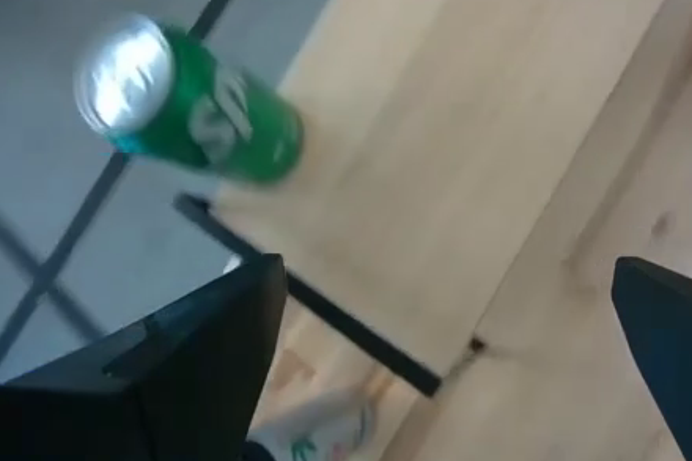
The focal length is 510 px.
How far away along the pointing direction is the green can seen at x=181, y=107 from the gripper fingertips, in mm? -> Still 129 millimeters.
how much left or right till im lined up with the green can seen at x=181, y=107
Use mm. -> 110 millimeters to the left, roughly.
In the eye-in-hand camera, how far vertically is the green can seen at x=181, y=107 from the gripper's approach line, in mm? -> 12 millimeters up relative to the gripper axis.
